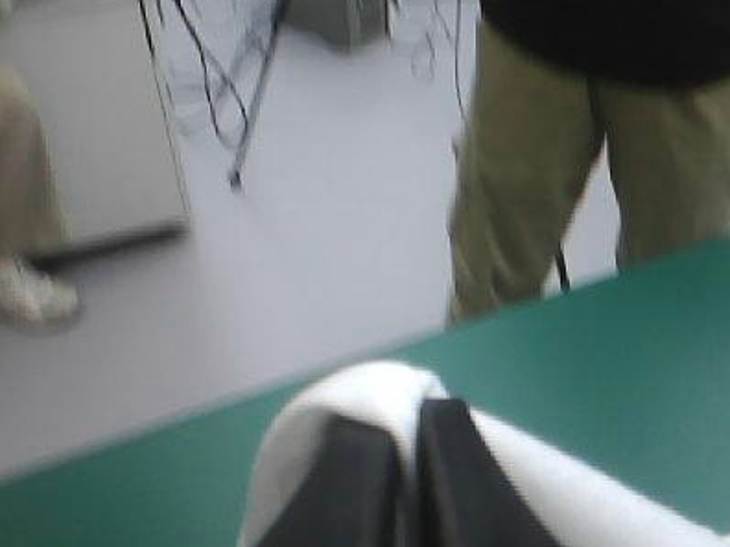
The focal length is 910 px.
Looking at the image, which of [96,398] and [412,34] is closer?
[96,398]

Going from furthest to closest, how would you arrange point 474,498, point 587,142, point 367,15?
point 367,15
point 587,142
point 474,498

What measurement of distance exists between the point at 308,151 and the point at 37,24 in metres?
0.717

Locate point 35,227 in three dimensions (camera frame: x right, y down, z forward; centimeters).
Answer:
(-64.0, -9.2, 181.3)

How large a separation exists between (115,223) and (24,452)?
0.509 meters

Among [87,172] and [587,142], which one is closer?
[587,142]

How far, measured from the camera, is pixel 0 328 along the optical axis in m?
1.802

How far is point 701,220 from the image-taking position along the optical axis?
3.404ft

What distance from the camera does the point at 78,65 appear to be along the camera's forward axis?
65.24 inches

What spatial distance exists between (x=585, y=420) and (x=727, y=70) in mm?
427

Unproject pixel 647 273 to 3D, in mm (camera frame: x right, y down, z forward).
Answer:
(253, 0, 807)

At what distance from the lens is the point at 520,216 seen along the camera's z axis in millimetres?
1138

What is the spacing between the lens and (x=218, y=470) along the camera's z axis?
693 mm

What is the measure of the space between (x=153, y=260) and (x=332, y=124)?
58.3 centimetres

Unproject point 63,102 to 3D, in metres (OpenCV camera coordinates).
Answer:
(-0.553, -0.317, 1.694)

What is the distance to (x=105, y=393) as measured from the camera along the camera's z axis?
1.662 metres

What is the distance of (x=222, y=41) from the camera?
97.59 inches

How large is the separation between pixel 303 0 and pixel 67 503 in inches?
78.21

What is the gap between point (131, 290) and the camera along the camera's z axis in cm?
185.0

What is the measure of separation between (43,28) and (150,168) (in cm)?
34.4

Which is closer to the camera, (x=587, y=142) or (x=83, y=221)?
(x=587, y=142)

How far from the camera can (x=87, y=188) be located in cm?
182.3

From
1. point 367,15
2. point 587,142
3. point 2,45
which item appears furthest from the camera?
point 367,15
